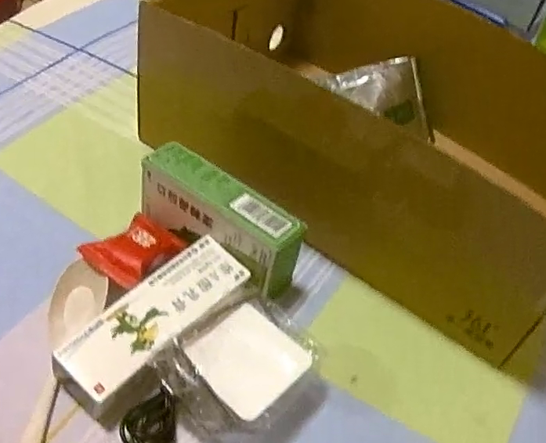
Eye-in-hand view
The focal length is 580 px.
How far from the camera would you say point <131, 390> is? 30.6 cm
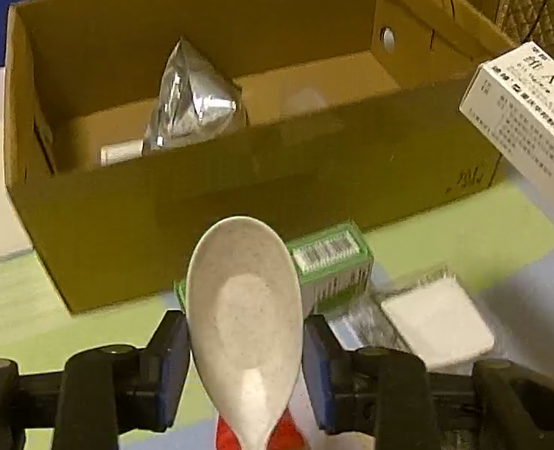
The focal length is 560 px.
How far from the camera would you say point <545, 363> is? 33.2 cm
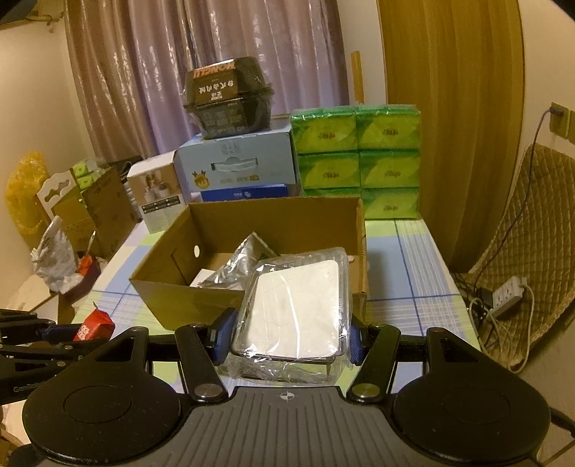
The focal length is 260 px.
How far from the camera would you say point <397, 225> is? 57.1 cm
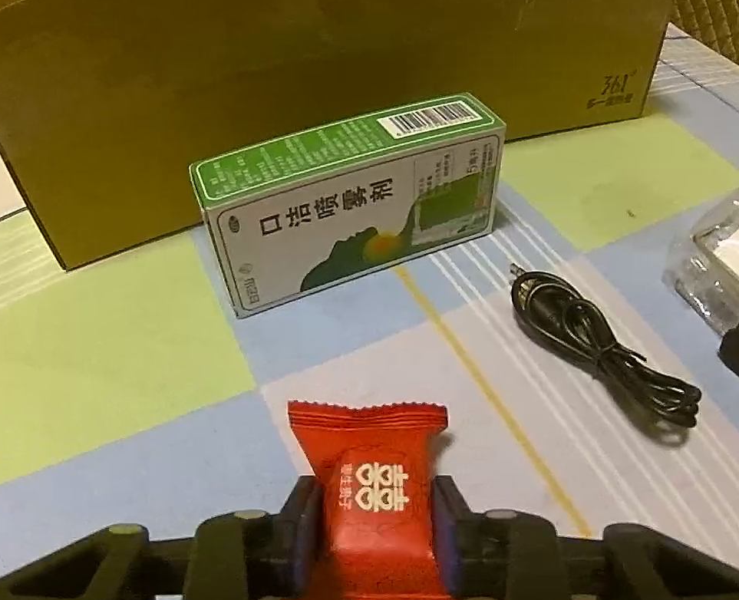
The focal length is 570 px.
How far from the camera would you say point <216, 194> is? 18.1 cm
